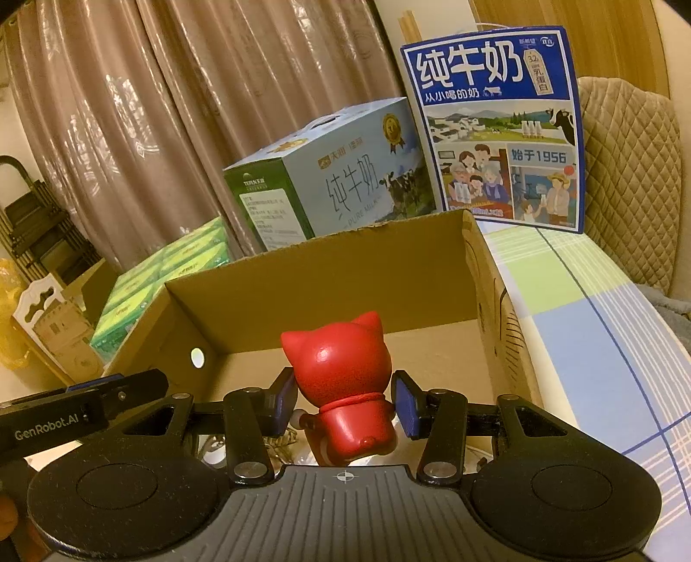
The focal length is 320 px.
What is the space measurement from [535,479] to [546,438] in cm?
1.6

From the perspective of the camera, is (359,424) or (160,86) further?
(160,86)

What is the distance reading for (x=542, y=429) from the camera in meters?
0.07

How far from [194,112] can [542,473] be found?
1397 mm

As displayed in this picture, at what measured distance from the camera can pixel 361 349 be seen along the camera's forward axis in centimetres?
12.3

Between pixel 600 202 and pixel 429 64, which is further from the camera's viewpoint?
pixel 600 202

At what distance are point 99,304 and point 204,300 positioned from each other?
886 mm

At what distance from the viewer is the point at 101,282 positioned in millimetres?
915

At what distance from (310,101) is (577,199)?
1.08 metres

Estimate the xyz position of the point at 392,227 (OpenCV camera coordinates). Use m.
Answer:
(0.039, -0.059, 0.260)

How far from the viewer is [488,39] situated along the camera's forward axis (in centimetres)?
26.1

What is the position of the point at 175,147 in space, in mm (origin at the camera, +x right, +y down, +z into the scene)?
(-746, -668, 1174)

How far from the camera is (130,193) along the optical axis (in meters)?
1.25

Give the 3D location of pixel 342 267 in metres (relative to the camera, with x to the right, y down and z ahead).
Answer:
(-0.002, -0.029, 0.292)

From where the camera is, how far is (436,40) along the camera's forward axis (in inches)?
11.80

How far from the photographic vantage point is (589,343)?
0.797 ft

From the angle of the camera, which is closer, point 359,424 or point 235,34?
point 359,424

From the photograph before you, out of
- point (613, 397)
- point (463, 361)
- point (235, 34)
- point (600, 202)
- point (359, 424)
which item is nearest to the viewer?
point (359, 424)

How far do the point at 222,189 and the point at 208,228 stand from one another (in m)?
0.79

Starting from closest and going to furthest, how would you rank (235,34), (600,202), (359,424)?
(359,424) → (600,202) → (235,34)

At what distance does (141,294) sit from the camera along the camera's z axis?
433 mm

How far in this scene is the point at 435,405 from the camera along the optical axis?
0.10 metres

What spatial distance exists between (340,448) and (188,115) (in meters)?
1.34
